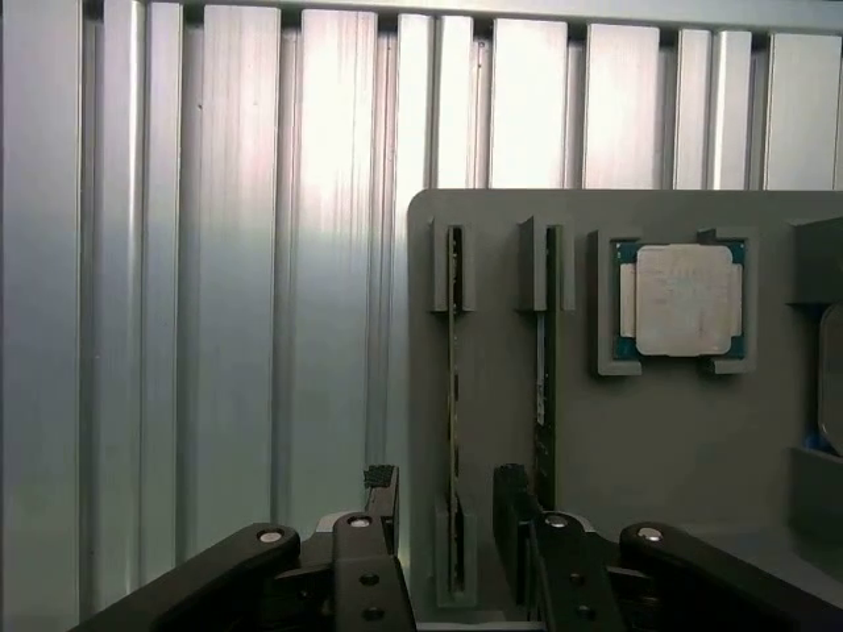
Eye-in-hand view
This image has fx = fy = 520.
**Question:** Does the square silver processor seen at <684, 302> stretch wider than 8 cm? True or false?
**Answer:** False.

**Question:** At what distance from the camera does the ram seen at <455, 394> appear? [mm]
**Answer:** 196 mm.

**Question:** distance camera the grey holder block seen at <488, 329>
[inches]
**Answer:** 8.3 in.

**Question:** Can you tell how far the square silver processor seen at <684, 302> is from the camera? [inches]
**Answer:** 7.9 in.

